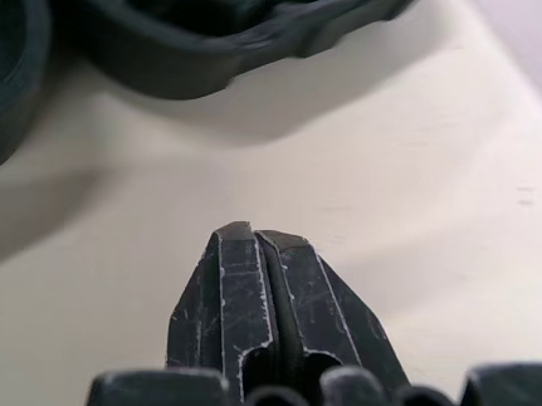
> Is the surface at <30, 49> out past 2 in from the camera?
Yes.
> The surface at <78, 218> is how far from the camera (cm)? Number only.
11.6
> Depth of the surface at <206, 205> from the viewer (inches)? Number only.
5.2
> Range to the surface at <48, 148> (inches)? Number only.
4.8
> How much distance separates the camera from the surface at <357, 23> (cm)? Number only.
16.7
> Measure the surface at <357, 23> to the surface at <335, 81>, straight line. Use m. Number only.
0.019
